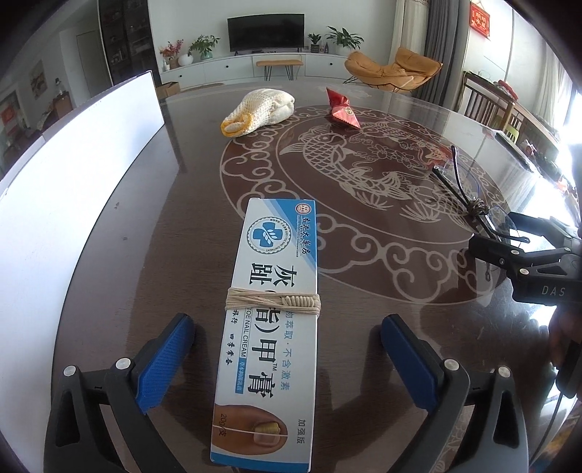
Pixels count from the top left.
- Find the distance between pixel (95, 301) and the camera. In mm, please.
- Close to 117 millimetres.
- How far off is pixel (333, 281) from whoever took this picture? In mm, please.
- It's about 127 millimetres away.
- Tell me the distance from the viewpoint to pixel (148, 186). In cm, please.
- Close to 18.4 centimetres.
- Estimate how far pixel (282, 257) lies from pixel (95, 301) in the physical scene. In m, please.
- It's about 0.141 metres.
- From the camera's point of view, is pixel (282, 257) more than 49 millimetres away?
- yes
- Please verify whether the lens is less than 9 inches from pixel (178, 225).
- yes
